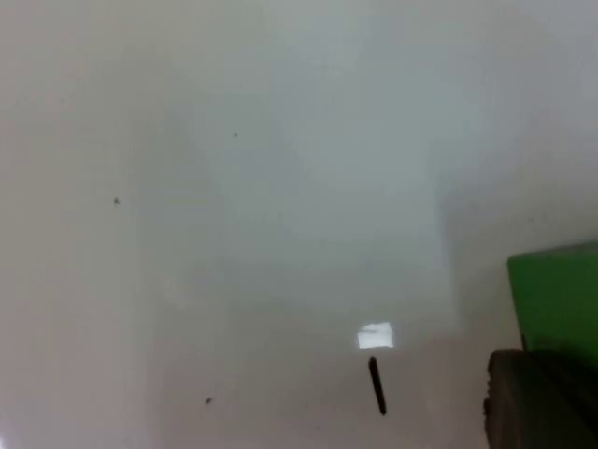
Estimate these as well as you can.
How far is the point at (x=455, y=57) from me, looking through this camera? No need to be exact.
6 in

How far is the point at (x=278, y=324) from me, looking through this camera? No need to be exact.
5 in

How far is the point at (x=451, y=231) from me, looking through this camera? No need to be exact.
5 in

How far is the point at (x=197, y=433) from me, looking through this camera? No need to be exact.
5 in

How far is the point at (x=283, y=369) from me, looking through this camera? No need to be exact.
5 in

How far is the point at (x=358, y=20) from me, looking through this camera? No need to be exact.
5 in

